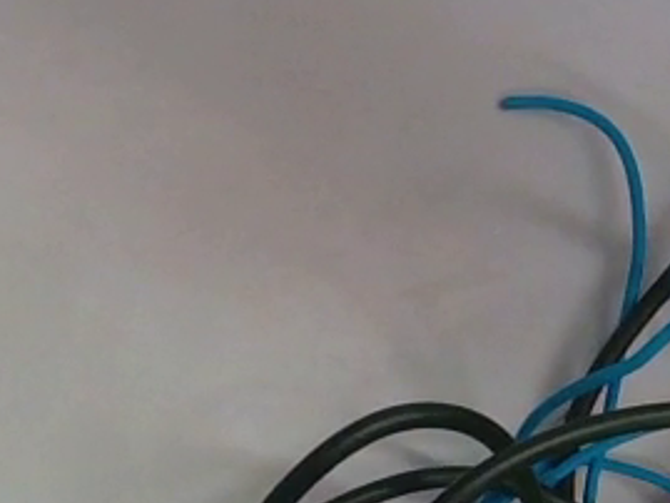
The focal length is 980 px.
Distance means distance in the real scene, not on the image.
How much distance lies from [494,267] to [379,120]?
0.03 m

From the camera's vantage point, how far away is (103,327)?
13.4 centimetres

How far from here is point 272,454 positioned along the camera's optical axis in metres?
0.14

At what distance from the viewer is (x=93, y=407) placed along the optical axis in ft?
0.44

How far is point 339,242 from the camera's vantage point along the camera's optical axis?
14.8 centimetres

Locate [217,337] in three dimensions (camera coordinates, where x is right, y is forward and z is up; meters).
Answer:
(-0.017, 0.140, -0.012)

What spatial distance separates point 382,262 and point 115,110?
0.04m

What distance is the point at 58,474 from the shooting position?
131 mm

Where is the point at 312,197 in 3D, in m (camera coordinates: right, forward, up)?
(-0.004, 0.147, 0.008)

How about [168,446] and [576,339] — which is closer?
[168,446]

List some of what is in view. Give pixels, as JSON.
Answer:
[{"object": "blue wire", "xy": [631, 188]}]

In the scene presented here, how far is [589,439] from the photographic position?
0.14 metres

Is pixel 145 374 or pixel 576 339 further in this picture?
pixel 576 339

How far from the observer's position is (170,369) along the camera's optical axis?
137 mm

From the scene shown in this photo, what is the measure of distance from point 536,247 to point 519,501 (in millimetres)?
40

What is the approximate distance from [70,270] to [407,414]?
0.172ft

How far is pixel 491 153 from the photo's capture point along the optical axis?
158 mm
